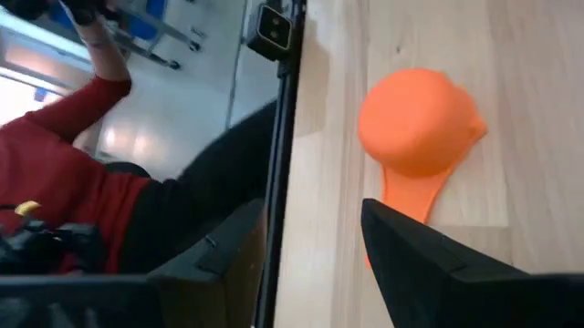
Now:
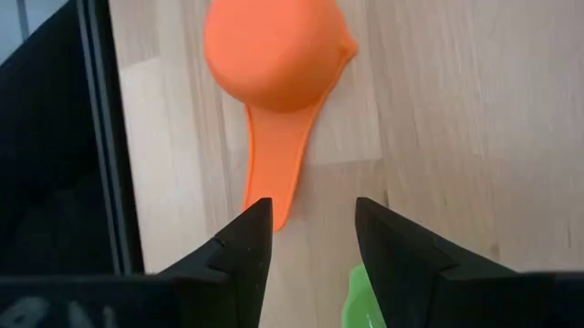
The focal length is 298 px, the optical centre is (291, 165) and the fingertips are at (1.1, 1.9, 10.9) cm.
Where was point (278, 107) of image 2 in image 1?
[410, 170]
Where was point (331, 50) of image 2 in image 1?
[460, 129]
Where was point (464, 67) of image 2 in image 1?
out of view
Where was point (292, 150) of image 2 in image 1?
[419, 210]
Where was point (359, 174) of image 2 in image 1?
[483, 240]
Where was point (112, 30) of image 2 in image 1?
[295, 113]
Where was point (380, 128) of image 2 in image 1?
[507, 197]
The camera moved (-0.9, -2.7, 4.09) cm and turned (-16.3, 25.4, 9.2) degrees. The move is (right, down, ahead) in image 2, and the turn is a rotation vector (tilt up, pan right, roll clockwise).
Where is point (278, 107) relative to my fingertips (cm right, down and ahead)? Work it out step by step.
Match in image 1: (410, 170)
Lens distortion: small
Without the rotation = (410, 170) rotated by (16.3, -25.4, -9.2) degrees = (266, 77)
Shift in y = 77 − 107 = -30 px
Pixels from centre = 77 − 165 = -88 px
Depth = (focal length × move down − pixels from centre × move ahead) / shift = (298 × (-2.7) − (-88) × 4.09) / (-30) = (-804.6 − (-359.92)) / (-30) = -444.68 / (-30) = 14.8 cm
Right of the camera = (x − centre x) × depth / focal length = (278 − 291) × 14.8 / 298 = -0.6 cm
Down from the camera = (y − centre y) × depth / focal length = (107 − 165) × 14.8 / 298 = -2.9 cm
From the fingertips = (right, down, depth) − fingertips = (-0.6, -2.9, 14.8) − (1.1, 1.9, 10.9) = (-1.7, -4.8, 3.9) cm
Between the fingers? no
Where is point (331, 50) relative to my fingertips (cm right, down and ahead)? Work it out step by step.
Match in image 1: (460, 129)
Lens distortion: small, but the shift is too small to rely on once the turn is undone
Depth by eye ≈ 14.0 cm
Right of the camera = (x − centre x) × depth / focal length = (331 − 291) × 14.0 / 298 = 1.9 cm
Down from the camera = (y − centre y) × depth / focal length = (50 − 165) × 14.0 / 298 = -5.4 cm
From the fingertips = (right, down, depth) − fingertips = (1.9, -5.4, 14.0) − (1.1, 1.9, 10.9) = (0.8, -7.3, 3.1) cm
Between the fingers? no
